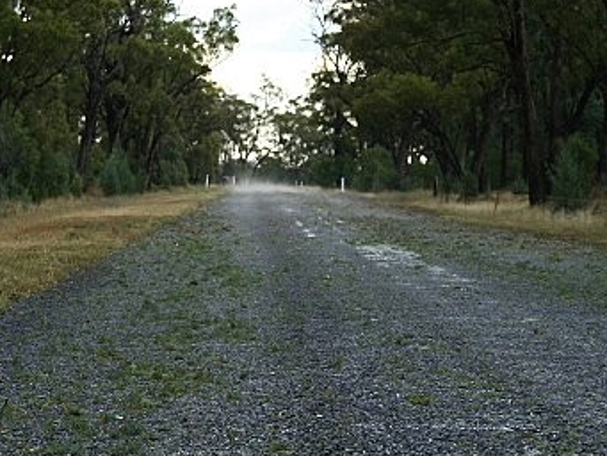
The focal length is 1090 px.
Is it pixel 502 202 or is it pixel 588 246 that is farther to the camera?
pixel 502 202

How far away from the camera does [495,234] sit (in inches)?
906

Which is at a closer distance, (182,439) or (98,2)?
(182,439)

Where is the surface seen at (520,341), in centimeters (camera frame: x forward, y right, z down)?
(794, 159, 83)

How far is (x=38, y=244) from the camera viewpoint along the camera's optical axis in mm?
18158

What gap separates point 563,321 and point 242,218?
2129 centimetres

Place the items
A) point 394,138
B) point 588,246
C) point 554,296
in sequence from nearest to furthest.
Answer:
point 554,296 → point 588,246 → point 394,138

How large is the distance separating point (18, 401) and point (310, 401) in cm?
159

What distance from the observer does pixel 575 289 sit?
37.8 ft

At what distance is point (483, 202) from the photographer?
43701mm

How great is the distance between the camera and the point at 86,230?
901 inches

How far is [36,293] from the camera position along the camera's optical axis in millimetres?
11554

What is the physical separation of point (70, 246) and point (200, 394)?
40.5ft

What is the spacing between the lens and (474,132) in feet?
186

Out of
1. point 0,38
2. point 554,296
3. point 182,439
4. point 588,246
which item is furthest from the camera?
point 0,38

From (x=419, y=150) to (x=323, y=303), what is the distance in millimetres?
65618

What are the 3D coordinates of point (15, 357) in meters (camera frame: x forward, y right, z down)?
(7.42, -1.95, 0.88)

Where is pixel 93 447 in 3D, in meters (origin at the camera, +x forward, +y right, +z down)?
(4.94, -0.95, 0.99)

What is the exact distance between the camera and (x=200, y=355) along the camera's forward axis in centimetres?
735

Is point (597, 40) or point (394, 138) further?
point (394, 138)

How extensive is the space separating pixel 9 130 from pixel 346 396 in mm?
33837

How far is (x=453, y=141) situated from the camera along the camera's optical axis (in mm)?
63106

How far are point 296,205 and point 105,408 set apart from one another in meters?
37.1
